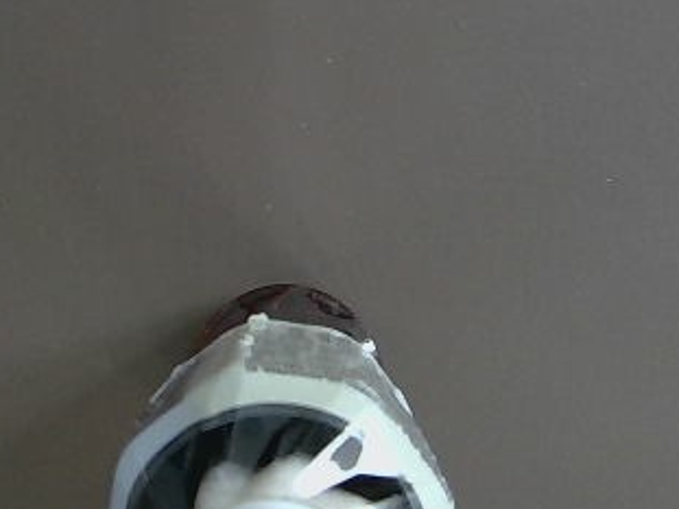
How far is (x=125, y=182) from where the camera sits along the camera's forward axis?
345 mm

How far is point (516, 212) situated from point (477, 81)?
4.6 centimetres

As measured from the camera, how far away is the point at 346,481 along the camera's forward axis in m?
0.177

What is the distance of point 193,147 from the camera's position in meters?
0.345

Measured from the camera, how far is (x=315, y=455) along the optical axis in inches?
6.87

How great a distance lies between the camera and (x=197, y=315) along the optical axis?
0.348 meters

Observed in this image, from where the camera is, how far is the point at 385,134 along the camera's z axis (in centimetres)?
34.8

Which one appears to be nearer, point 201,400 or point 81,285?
point 201,400

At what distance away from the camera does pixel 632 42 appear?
350mm

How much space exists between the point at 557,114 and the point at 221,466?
21.6cm

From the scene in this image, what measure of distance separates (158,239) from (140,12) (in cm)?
8.0

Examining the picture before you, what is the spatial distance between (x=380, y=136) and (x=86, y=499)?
0.161m

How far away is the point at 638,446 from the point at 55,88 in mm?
232

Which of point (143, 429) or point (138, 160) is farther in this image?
point (138, 160)

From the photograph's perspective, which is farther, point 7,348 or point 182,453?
point 7,348

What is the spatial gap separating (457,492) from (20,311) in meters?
0.161

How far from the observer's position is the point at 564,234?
0.353 meters

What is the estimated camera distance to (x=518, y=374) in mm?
354

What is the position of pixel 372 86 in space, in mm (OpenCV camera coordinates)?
(11, -58, 347)

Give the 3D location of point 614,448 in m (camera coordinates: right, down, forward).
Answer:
(0.091, 0.064, 0.357)

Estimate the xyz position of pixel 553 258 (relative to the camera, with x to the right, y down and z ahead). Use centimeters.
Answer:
(7.1, 0.1, 35.3)
